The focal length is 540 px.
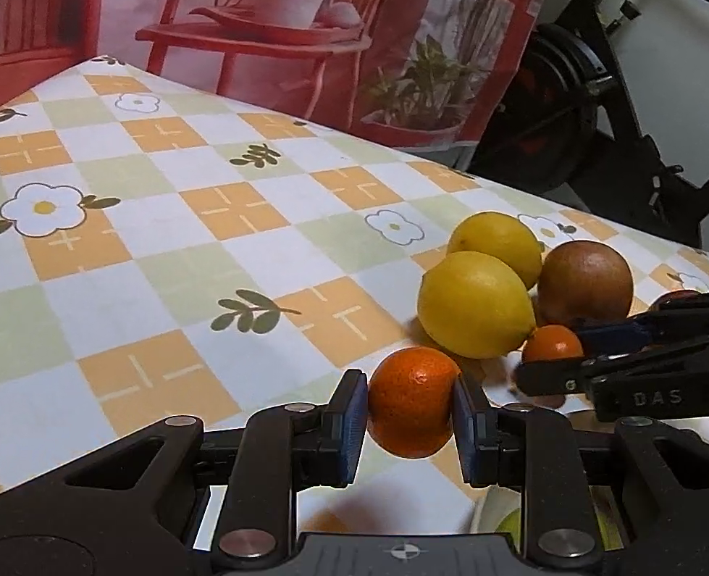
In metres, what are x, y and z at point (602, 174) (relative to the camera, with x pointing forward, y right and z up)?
(1.292, 0.647, 0.293)

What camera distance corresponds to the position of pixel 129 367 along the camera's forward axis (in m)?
0.23

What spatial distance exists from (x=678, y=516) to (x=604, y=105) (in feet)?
4.61

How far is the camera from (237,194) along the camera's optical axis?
360 mm

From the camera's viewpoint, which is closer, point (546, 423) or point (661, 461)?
point (661, 461)

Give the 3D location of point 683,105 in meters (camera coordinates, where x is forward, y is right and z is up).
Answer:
(1.271, 0.927, 0.513)

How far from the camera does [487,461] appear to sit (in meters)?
0.10

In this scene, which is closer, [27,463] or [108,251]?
[27,463]

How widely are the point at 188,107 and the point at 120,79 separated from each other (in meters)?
0.09

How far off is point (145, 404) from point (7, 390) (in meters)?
0.06

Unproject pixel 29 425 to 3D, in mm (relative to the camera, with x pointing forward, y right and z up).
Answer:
(189, -135, -58)

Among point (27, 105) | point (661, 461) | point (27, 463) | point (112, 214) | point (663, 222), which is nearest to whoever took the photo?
point (661, 461)

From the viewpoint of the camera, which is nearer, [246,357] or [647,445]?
[647,445]

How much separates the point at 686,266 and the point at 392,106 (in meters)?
0.76

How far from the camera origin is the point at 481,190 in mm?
486

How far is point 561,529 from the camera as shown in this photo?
0.208 ft

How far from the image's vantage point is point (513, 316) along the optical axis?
270 mm

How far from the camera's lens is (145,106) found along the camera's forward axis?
42.3 cm

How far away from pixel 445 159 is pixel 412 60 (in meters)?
0.36

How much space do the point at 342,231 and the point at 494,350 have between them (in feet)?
0.46

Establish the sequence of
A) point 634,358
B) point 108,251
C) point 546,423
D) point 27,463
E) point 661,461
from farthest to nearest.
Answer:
point 108,251 → point 634,358 → point 27,463 → point 546,423 → point 661,461

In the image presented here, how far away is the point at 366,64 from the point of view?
985 millimetres

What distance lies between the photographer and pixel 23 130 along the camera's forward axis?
343 mm
